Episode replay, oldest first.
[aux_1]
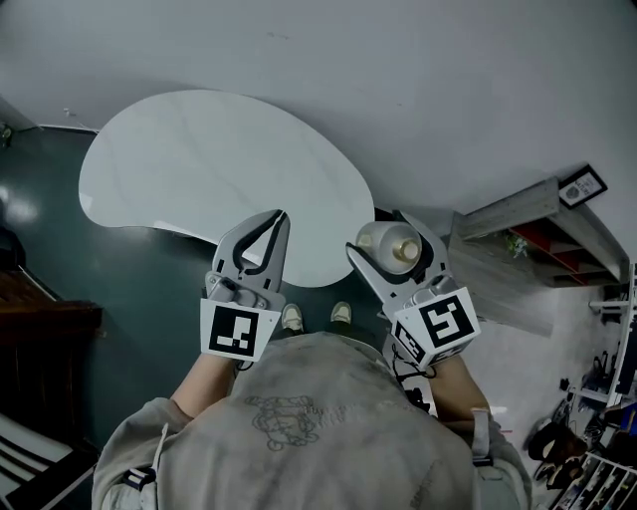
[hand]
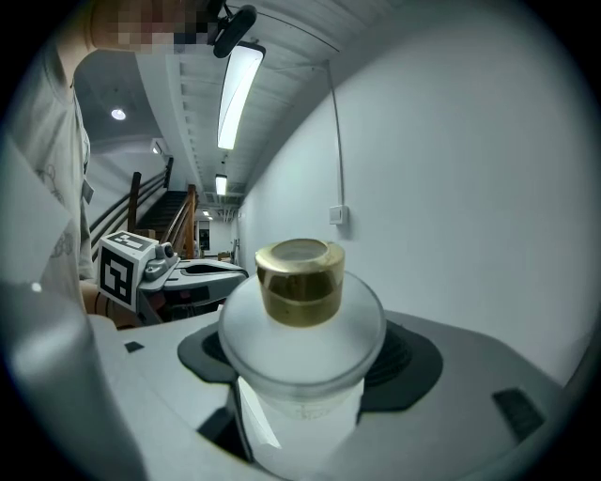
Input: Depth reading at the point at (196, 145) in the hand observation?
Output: The point at (196, 145) in the hand observation sits about 5.4 ft away.
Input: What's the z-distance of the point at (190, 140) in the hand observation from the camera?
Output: I'd say 4.8 ft.
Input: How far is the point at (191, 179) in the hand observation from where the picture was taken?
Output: Looks like 7.8 ft.
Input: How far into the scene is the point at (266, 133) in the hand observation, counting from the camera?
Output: Roughly 5.3 ft from the viewpoint.
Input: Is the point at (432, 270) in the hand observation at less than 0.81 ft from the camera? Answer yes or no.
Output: No.
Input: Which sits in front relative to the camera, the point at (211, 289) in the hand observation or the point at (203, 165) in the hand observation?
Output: The point at (211, 289) in the hand observation is nearer.
